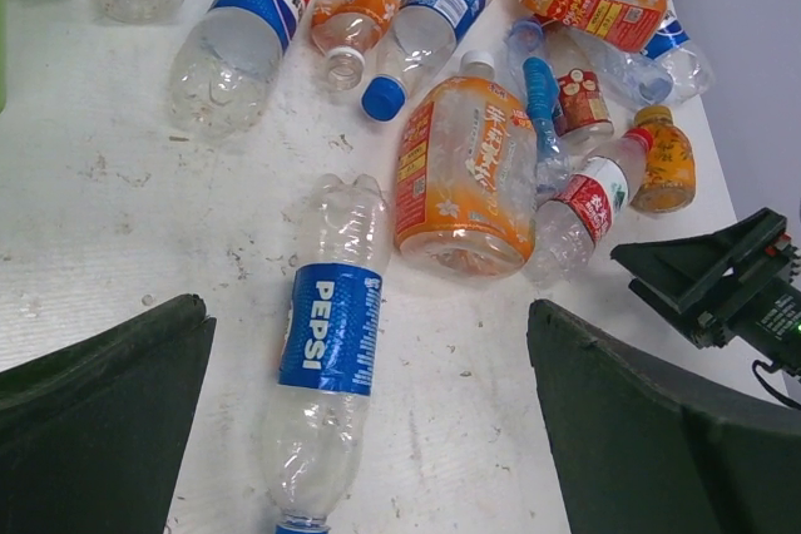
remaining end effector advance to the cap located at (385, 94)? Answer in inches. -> 10.4
